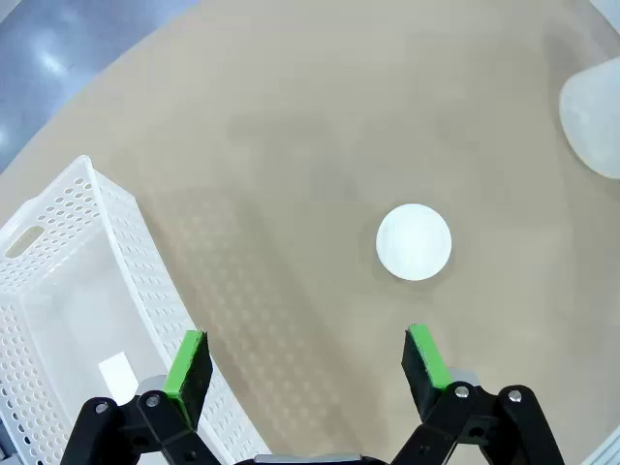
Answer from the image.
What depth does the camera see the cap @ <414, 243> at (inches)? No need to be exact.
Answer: Approximately 9 in
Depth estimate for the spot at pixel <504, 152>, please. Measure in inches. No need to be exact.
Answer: Approximately 10 in
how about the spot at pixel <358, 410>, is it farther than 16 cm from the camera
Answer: Yes
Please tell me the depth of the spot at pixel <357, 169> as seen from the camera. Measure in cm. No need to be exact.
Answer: Approximately 26 cm
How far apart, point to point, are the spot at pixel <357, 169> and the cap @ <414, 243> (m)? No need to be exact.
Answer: Approximately 0.07 m
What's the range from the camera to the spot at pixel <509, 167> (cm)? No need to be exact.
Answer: Approximately 25 cm
